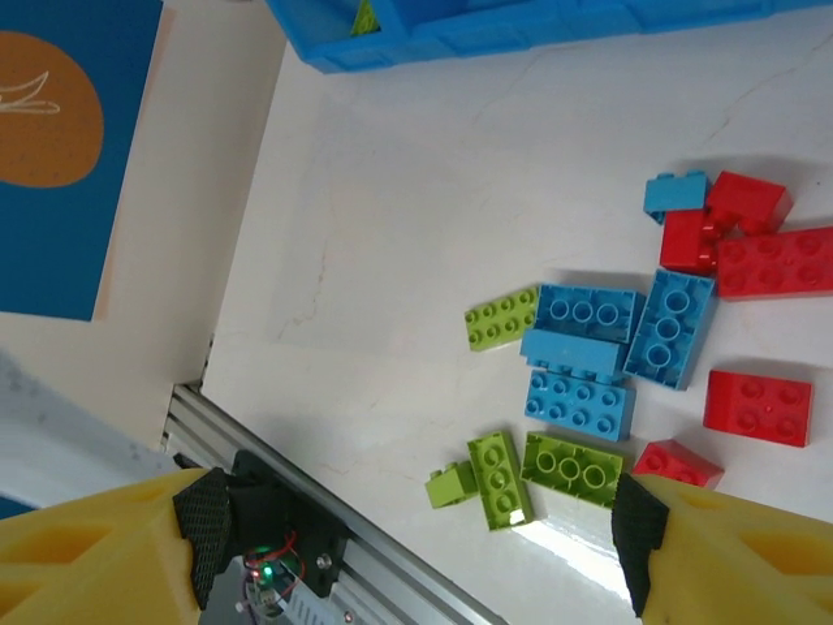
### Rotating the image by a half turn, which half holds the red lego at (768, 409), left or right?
Left

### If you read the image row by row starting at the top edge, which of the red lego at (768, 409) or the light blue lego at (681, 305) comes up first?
The light blue lego

